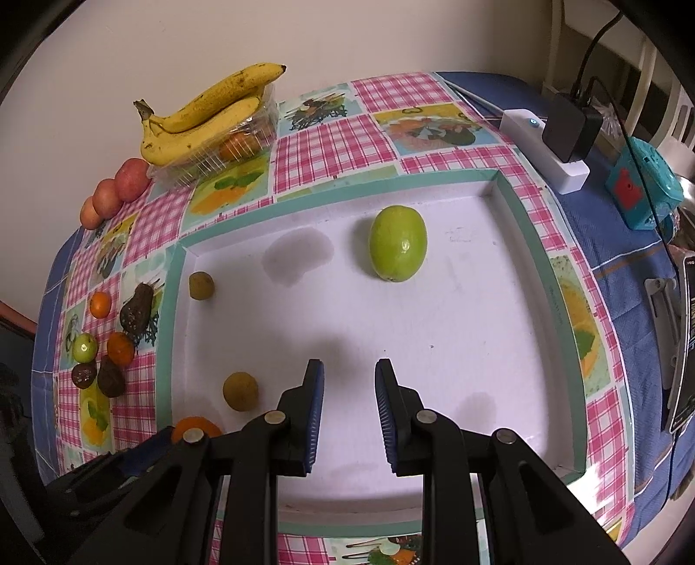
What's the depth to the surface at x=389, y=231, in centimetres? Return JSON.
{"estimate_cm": 15.6}

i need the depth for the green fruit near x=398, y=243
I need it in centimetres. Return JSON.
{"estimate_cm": 15.4}

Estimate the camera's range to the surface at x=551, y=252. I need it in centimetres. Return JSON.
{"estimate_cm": 16.8}

